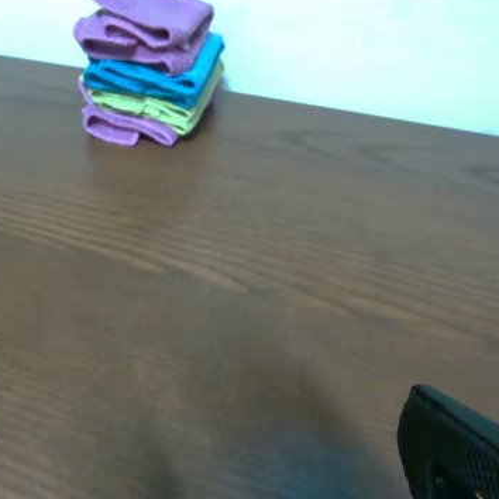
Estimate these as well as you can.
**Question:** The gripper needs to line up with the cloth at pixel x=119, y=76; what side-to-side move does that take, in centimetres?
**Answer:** left by 6.7 centimetres

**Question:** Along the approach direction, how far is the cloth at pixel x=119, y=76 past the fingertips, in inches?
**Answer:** around 15.9 inches

